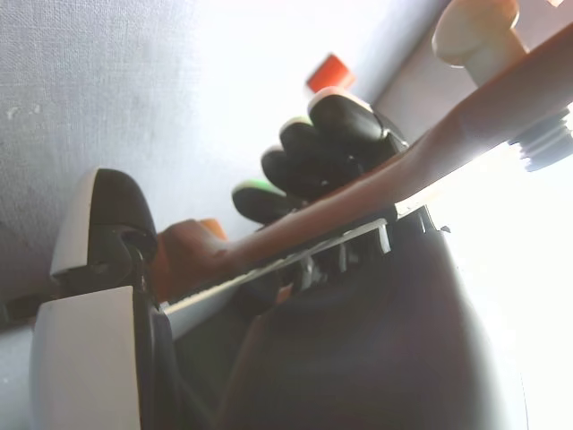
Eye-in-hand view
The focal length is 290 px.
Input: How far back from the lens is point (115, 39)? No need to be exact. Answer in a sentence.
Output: The camera is 10 cm from point (115, 39).
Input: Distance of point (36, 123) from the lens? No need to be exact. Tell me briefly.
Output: About 11 cm.
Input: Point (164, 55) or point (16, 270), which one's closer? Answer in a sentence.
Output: That would be point (164, 55).
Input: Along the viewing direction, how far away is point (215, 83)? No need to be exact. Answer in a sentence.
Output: That's 15 cm.
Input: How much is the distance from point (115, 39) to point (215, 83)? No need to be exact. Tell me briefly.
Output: 6 cm
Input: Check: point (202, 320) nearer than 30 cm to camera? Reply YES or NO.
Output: NO
